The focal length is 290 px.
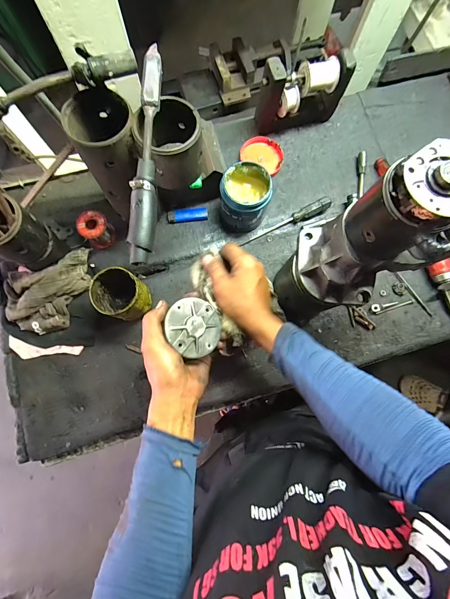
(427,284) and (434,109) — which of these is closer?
(427,284)

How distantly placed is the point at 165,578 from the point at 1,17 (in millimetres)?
2120

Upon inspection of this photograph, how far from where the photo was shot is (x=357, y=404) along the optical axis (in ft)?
1.00

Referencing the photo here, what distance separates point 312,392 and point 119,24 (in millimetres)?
706

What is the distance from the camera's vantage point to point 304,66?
1.740 feet

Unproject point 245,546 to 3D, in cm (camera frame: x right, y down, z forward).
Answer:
(1.7, 21.1, 24.5)

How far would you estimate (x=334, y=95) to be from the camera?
59.9cm

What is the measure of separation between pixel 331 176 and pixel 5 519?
1.84 metres

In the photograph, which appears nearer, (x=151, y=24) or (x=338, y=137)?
(x=338, y=137)

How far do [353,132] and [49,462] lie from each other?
36.53 inches

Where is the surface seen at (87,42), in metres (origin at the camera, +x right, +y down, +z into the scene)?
(-0.253, -0.472, 0.530)

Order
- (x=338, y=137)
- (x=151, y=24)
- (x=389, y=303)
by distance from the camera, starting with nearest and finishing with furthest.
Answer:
(x=389, y=303), (x=338, y=137), (x=151, y=24)

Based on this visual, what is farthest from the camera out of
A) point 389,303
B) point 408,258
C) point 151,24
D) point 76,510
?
point 151,24

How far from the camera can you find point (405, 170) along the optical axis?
0.803ft

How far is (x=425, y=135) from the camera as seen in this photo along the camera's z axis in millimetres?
684

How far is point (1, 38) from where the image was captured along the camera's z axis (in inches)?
54.50

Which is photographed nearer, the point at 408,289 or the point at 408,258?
the point at 408,258

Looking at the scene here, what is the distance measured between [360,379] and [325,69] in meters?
0.57

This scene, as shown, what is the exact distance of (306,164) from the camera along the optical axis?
63.6 centimetres

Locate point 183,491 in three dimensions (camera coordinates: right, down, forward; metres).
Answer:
(-0.046, 0.211, 0.318)

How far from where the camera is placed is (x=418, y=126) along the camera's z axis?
68.8cm

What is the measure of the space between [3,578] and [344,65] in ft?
6.75

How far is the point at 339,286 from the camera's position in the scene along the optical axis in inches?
15.25
